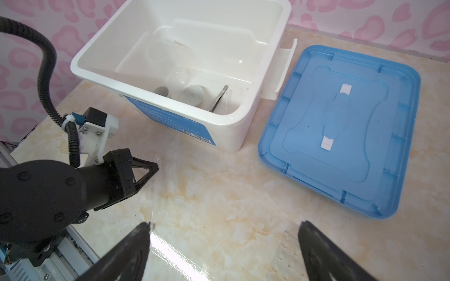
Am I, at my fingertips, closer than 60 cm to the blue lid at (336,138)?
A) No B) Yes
B

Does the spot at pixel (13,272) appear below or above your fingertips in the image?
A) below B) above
A

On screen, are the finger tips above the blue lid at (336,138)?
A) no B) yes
A

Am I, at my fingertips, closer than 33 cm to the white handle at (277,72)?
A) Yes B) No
A

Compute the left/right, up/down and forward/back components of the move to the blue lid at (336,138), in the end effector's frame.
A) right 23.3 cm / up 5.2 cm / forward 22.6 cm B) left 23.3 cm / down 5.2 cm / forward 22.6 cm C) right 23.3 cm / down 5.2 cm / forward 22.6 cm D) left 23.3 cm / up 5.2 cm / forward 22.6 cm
C

